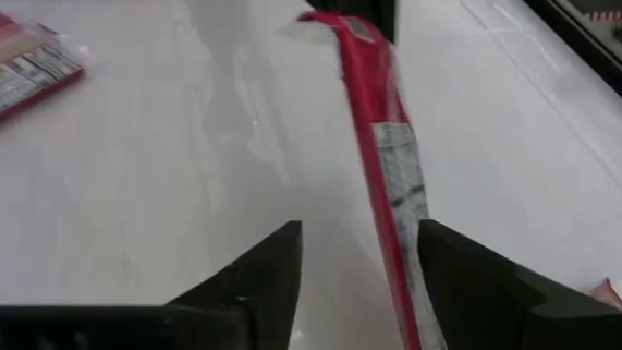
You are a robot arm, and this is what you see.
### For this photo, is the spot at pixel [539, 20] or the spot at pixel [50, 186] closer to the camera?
spot at pixel [50, 186]

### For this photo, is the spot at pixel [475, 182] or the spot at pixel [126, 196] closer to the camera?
spot at pixel [126, 196]

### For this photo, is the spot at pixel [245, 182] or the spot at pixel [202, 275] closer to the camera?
spot at pixel [202, 275]

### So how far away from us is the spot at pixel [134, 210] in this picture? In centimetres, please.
22.8

